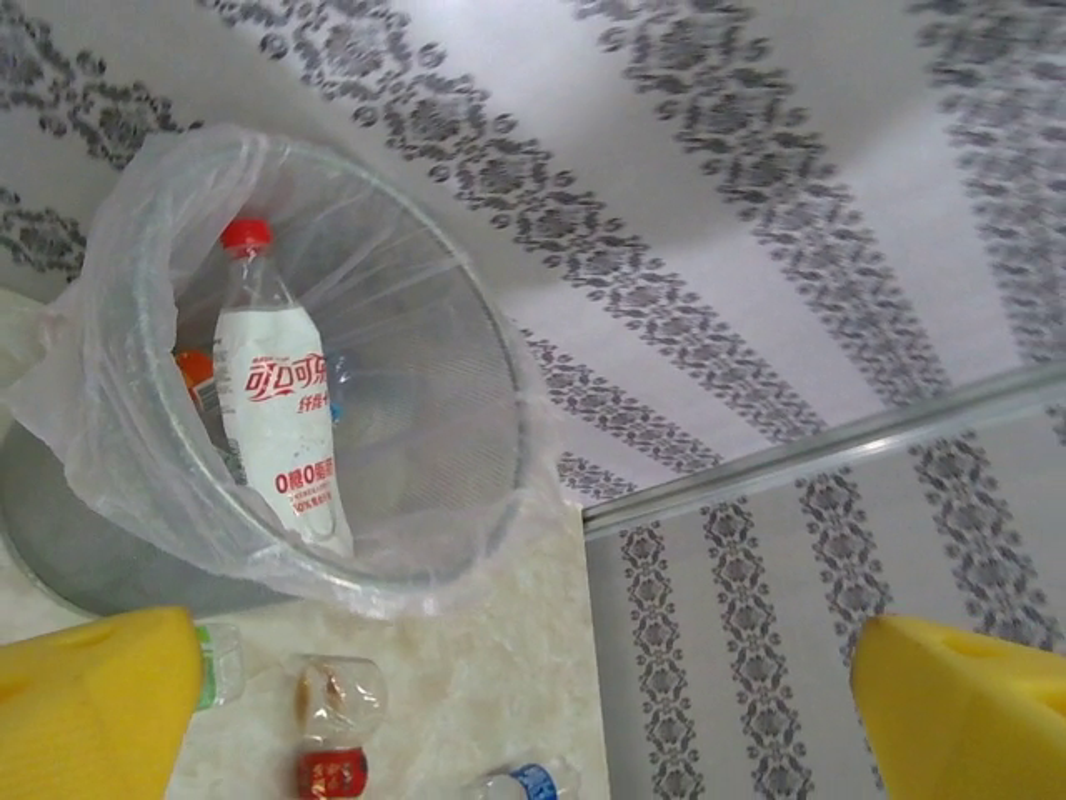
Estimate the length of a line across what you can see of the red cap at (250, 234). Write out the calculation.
Actual span ~ 2.8 cm
Endpoints: (222, 234), (270, 234)
Span in pixels = 270 - 222 = 48 px
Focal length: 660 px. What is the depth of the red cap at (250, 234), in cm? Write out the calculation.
Distance = focal length * actual span / span in pixels = 660 * 2.8 / 48 = 38.5 cm
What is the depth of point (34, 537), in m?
0.40
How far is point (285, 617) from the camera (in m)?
0.57
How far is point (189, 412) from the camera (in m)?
0.27
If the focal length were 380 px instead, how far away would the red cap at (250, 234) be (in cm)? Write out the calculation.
Distance = focal length * actual span / span in pixels = 380 * 2.8 / 48 = 22.2 cm
